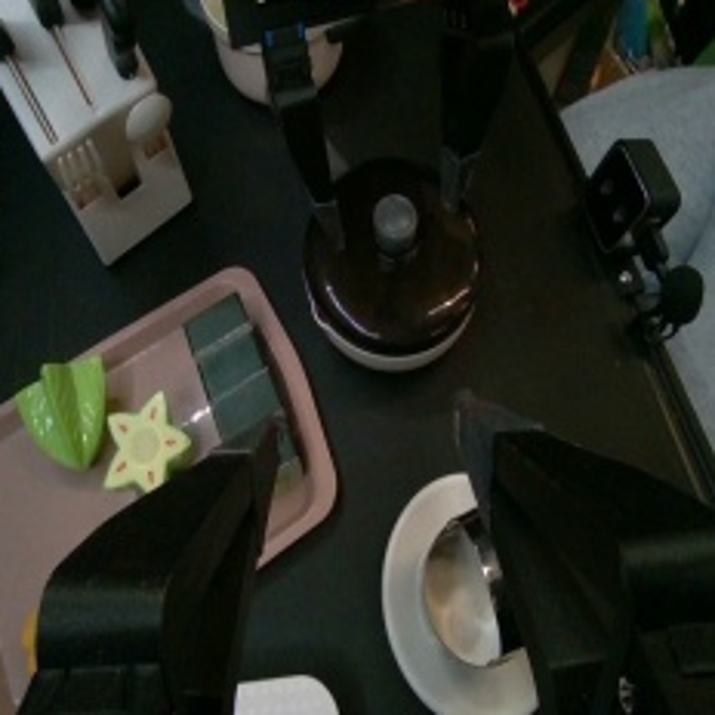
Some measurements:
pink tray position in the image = 47,516
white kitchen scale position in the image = Not in this picture.
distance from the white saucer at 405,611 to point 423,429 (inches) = 3.4
